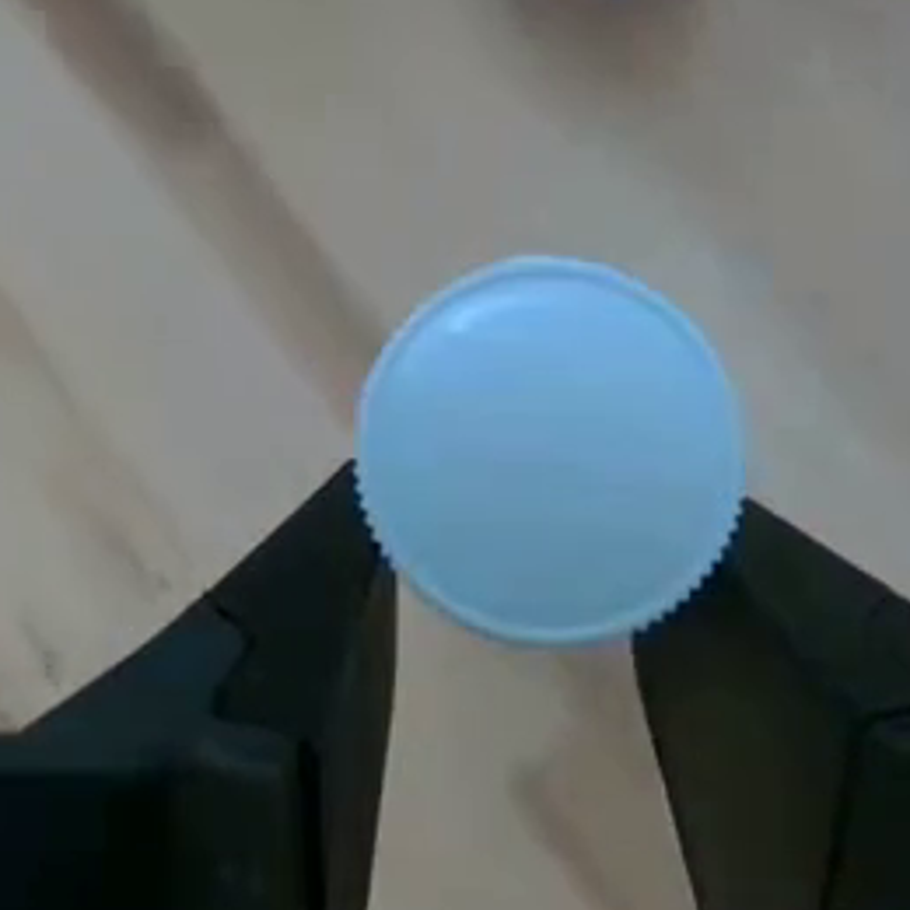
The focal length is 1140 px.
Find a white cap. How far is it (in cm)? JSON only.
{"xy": [547, 407], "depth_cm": 7.6}
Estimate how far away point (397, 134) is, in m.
0.20
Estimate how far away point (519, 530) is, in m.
0.07
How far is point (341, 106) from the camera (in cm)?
20.8
